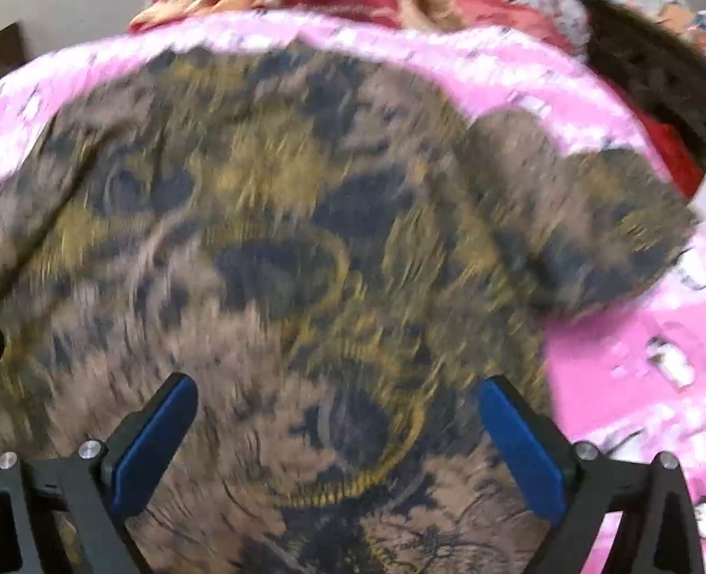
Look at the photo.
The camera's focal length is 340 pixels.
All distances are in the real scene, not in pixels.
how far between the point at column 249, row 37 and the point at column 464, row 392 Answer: Approximately 39.1 centimeters
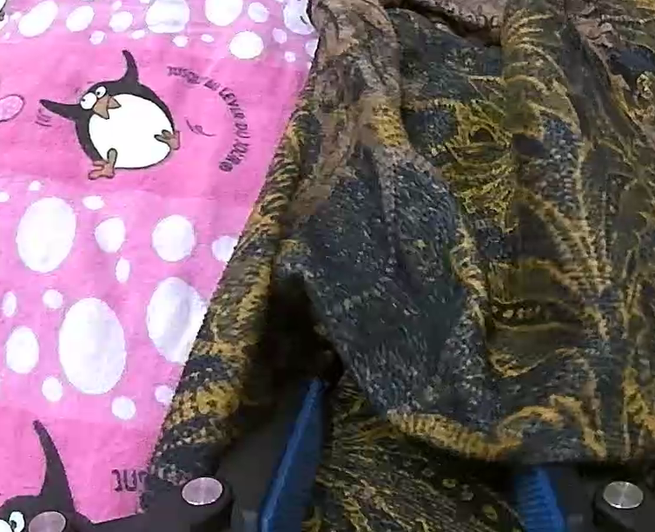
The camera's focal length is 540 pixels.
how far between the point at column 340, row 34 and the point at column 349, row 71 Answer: Approximately 2.2 centimeters
